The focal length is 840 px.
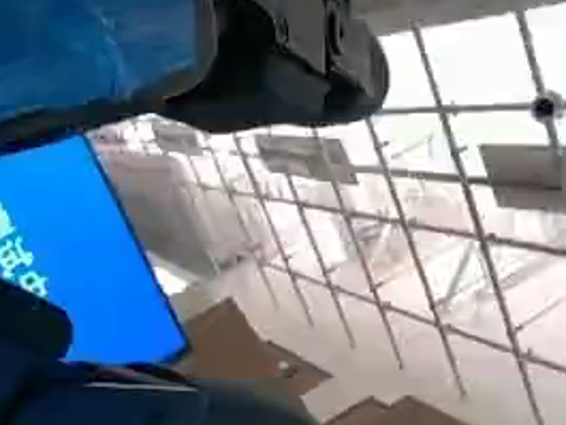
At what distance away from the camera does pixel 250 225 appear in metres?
5.428

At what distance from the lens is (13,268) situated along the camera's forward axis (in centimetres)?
107.3

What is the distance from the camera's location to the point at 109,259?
113.1 centimetres

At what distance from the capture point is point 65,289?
1.099 metres
